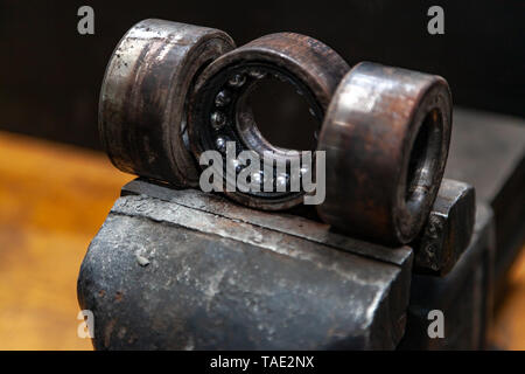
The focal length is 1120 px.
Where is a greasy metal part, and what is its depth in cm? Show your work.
Location: (232, 281)
Opposite edges: (83, 262), (407, 302)
Size in the image = √((407 - 83)² + (302 - 262)²) = 326 px
Actual size ≈ 12.1 cm
Depth = focal length × actual size / size in the image = 1120 × 12.1 / 326 = 41.6 cm
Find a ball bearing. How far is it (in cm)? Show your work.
Location: (385, 151)
Opposite edges: (369, 237), (399, 69)
Size in the image = √((399 - 369)² + (237 - 69)²) = 171 px
Actual size ≈ 6.0 cm
Depth = focal length × actual size / size in the image = 1120 × 6.0 / 171 = 39.3 cm
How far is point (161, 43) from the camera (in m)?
0.437
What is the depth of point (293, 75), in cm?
41.2
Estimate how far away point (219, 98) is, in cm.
44.1
